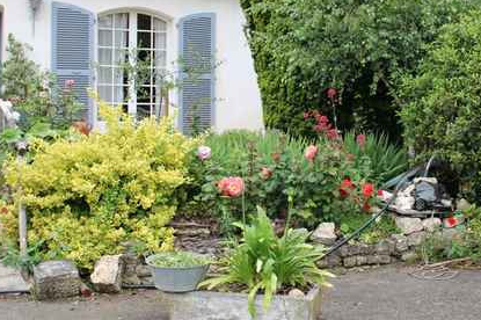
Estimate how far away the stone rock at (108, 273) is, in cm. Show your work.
Endpoints: (106, 255), (106, 292)
Real size ≈ 28.0 cm
Size in the image = 292 - 255 = 37 px
Focal length ≈ 710 px
Depth = focal length × real size / size in the image = 710 × 28.0 / 37 = 537.3 cm
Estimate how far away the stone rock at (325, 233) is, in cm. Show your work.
Endpoints: (309, 236), (337, 235)
Real size ≈ 23.6 cm
Size in the image = √((337 - 309)² + (236 - 235)²) = 28 px
Depth = focal length × real size / size in the image = 710 × 23.6 / 28 = 598.4 cm
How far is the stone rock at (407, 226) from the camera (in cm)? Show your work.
Endpoints: (395, 224), (424, 225)
Real size ≈ 25.5 cm
Size in the image = √((424 - 395)² + (225 - 224)²) = 29 px
Depth = focal length × real size / size in the image = 710 × 25.5 / 29 = 624.3 cm
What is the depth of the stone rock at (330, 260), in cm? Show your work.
Endpoints: (317, 264), (341, 258)
Real size ≈ 21.1 cm
Size in the image = √((341 - 317)² + (264 - 258)²) = 25 px
Depth = focal length × real size / size in the image = 710 × 21.1 / 25 = 599.2 cm
